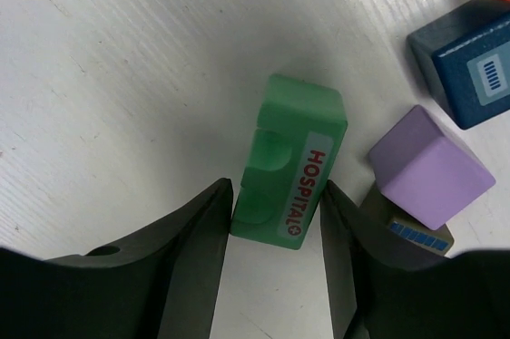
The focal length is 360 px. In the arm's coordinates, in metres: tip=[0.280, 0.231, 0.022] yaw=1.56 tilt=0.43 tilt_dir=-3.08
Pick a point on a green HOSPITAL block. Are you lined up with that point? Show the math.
Green HOSPITAL block: pixel (290, 156)
Going straight down, the gripper lands at: (275, 187)
Error right in the image ≈ 0.007 m
Error up in the image ≈ 0.024 m
Image right, in the arm's axes = (cos(yaw), sin(yaw)) = (cos(1.56), sin(1.56)) = (0.011, 1.000)
Image up, in the arm's axes = (-sin(yaw), cos(yaw)) = (-1.000, 0.011)
Move = error right · image right + error up · image up = 0.007 · (0.011, 1.000) + 0.024 · (-1.000, 0.011) = (-0.024, 0.007) m
New position = tip + move = (0.280, 0.231) + (-0.024, 0.007) = (0.256, 0.238) m
Distance to move = √((-0.024)² + 0.007²) = 0.025 m
Lined up (within 0.02 m)? 0.025 ≥ 0.02, so no
